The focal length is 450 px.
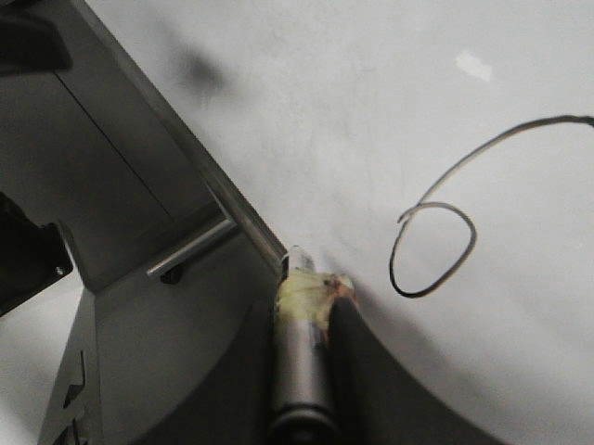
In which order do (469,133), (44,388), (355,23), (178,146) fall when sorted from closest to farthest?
(469,133) → (355,23) → (178,146) → (44,388)

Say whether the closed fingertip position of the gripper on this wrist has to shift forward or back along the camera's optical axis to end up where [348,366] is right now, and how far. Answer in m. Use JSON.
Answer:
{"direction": "back", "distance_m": 0.033}

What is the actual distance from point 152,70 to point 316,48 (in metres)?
0.244

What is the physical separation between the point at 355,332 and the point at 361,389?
0.061 ft

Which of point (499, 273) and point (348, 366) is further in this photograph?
point (499, 273)

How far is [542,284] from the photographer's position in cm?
18.2

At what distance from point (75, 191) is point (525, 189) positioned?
1.311m

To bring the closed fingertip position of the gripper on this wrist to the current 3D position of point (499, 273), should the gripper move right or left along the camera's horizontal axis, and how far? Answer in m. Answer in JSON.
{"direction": "right", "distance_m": 0.084}

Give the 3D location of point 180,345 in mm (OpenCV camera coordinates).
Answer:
(-336, 371, 1276)

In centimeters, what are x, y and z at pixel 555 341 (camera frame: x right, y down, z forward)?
(9.9, 5.0, 17.9)

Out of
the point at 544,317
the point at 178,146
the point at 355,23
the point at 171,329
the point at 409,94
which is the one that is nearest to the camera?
the point at 544,317

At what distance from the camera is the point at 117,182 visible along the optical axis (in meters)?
1.292

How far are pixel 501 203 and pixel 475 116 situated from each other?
1.58 inches

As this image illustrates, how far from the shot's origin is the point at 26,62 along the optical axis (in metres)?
0.204

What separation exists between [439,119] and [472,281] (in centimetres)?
7.6

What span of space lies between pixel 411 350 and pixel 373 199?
0.081m

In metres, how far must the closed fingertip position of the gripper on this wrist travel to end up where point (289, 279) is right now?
0.015

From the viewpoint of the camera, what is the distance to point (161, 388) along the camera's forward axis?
1228 millimetres

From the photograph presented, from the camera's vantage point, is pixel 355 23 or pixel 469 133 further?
pixel 355 23

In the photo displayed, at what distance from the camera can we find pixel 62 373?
18.49 inches

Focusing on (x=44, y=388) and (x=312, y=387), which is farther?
(x=44, y=388)

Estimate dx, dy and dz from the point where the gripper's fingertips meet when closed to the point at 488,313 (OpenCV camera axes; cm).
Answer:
(8.1, 1.2, 8.2)

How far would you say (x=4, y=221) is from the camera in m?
0.413

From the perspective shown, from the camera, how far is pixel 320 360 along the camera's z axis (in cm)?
9.4

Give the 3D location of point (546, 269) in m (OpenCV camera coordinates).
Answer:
(0.097, 0.022, 0.180)

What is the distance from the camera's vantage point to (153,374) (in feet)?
4.135

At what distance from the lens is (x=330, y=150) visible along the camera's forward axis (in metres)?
0.271
